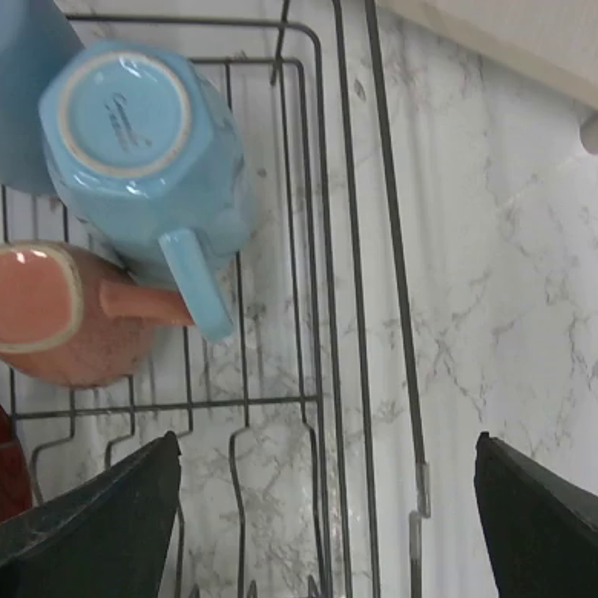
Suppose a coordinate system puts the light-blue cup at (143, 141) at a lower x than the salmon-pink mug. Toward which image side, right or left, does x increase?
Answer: Left.
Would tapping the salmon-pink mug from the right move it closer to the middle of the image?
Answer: No.
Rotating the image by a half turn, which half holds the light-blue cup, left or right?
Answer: Right.
